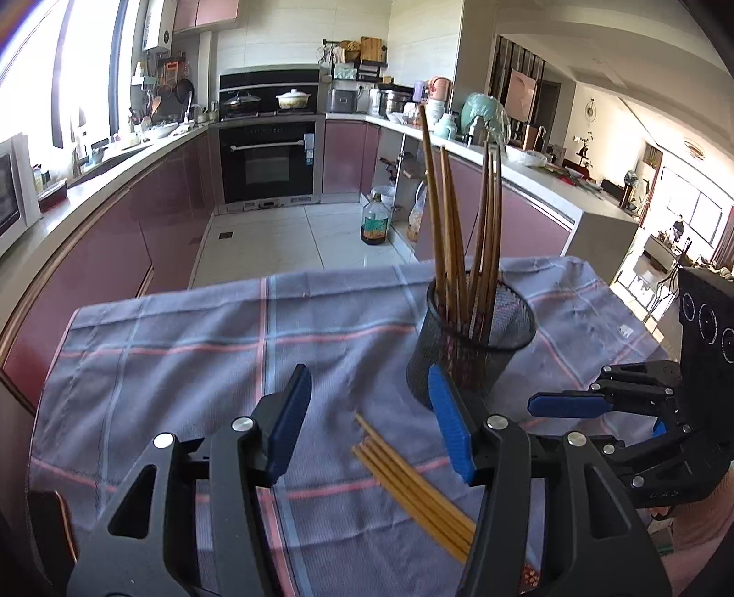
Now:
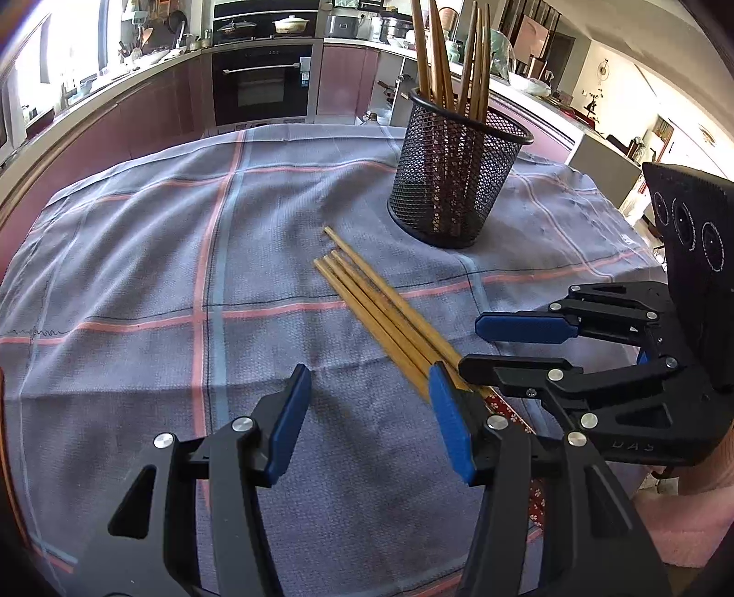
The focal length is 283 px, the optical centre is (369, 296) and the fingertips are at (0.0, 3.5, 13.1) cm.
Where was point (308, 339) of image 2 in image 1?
[355, 511]
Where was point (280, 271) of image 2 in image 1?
[326, 458]
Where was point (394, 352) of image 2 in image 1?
[416, 514]
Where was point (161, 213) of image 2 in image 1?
[204, 384]
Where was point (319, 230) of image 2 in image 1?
[351, 416]
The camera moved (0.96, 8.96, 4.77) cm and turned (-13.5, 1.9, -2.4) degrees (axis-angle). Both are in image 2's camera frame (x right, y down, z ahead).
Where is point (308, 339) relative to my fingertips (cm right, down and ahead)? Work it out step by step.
Match in image 1: (355, 511)
Lens distortion: too large to triangulate
Depth ≈ 14.2 cm
Right of the camera = (x − centre x) × depth / focal length = (308 − 369) × 14.2 / 283 = -3.1 cm
Down from the camera = (y − centre y) × depth / focal length = (339 − 296) × 14.2 / 283 = 2.2 cm
Offset = (right, down, depth) − fingertips = (-3.1, 2.2, 14.2) − (0.0, 3.5, 13.1) = (-3.1, -1.3, 1.1) cm
Would closing now pinch that exact spot? maybe
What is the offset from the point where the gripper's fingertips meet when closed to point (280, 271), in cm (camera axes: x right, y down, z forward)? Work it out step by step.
Match in image 1: (326, 458)
Lens distortion: too large to triangulate
Depth ≈ 16.4 cm
Right of the camera ≈ -5.3 cm
Down from the camera ≈ -1.5 cm
Offset = (right, down, depth) − fingertips = (-5.3, -1.5, 16.4) − (0.0, 3.5, 13.1) = (-5.3, -5.0, 3.3) cm
Would closing now pinch that exact spot? no
